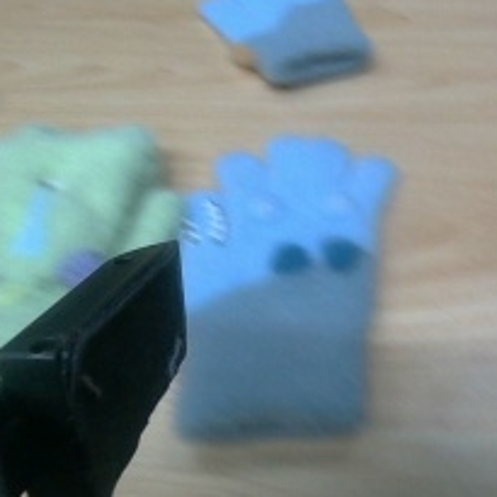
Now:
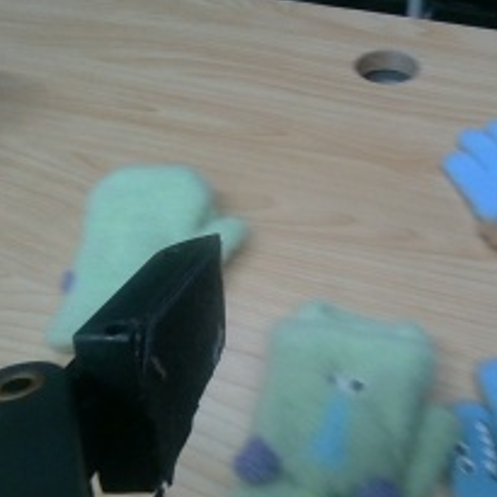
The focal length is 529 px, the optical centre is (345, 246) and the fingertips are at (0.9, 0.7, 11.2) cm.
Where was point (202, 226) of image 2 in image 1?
out of view
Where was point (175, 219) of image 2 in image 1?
out of view
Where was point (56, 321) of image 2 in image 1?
out of view
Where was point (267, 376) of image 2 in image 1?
out of view
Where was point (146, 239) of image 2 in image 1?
out of view
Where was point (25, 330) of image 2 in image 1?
out of view
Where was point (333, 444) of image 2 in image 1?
[40, 238]
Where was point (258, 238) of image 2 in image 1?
out of view
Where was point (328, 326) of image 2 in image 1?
[43, 139]
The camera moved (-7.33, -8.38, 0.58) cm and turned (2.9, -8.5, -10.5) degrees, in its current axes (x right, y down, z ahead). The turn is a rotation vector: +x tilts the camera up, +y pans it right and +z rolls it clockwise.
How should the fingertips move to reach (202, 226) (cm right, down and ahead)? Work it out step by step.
Same point in image 1: out of view, so can't triangulate
Depth ≈ 27.2 cm
Right of the camera = (x - centre x) × depth / focal length = (202 - 345) × 27.2 / 529 = -7.4 cm
Down from the camera = (y - centre y) × depth / focal length = (226 - 246) × 27.2 / 529 = -1.0 cm
Offset = (right, down, depth) - fingertips = (-7.4, -1.0, 27.2) - (0.9, 0.7, 11.2) = (-8.3, -1.7, 16.0) cm
Would the fingertips close on that exact spot? no
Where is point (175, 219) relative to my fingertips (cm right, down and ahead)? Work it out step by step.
Same point in image 1: out of view, so can't triangulate
Depth ≈ 26.8 cm
Right of the camera = (x - centre x) × depth / focal length = (175 - 345) × 26.8 / 529 = -8.6 cm
Down from the camera = (y - centre y) × depth / focal length = (219 - 246) × 26.8 / 529 = -1.4 cm
Offset = (right, down, depth) - fingertips = (-8.6, -1.4, 26.8) - (0.9, 0.7, 11.2) = (-9.5, -2.1, 15.6) cm
Would the fingertips close on that exact spot? no
